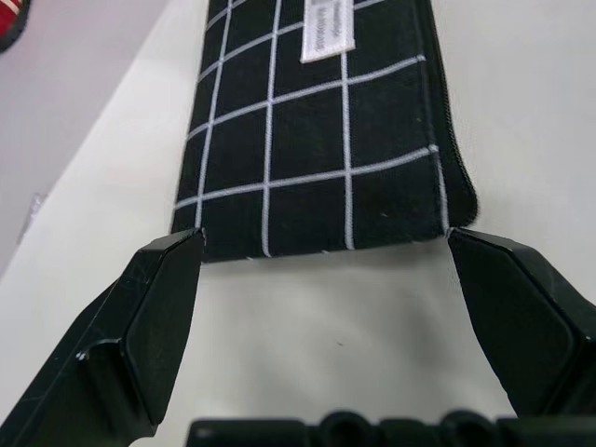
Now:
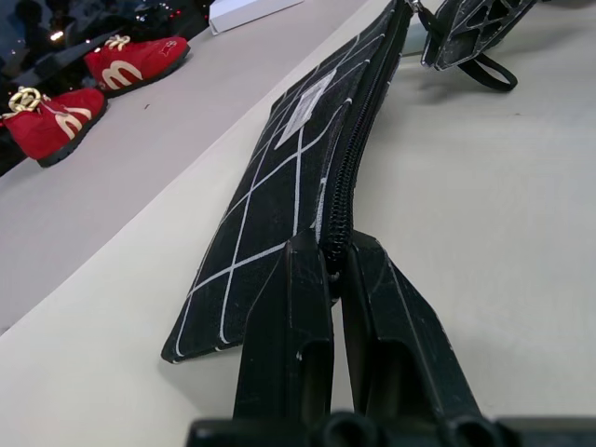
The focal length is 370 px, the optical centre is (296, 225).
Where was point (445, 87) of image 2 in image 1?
out of view
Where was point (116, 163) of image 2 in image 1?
[84, 28]
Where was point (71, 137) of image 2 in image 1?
[16, 12]
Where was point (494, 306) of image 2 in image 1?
[530, 35]
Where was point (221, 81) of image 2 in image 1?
out of view
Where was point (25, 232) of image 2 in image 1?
[19, 122]
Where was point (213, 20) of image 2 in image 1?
out of view
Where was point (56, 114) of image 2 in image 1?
out of view
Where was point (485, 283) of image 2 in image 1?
[519, 18]
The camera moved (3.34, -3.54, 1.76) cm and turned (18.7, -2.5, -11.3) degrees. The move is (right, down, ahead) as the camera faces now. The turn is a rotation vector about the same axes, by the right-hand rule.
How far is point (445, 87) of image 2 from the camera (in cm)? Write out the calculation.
Match in image 1: out of view, so can't triangulate
Depth ≈ 23.9 cm
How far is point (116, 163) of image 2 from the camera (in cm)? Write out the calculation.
Match in image 1: (84, 28)
Lens distortion: small
Without the rotation = (84, 28) rotated by (-18.7, 2.5, 11.3) degrees = (154, 136)
Disparity in x = 154 − 116 = 38 px
Pixels from centre = 154 − 296 = -142 px
Depth = (focal length × move right − pixels from centre × move ahead) / disparity = (370 × 3.34 − (-142) × 1.76) / 38 = (1235.8 − (-249.92)) / 38 = 1485.72 / 38 = 39.1 cm
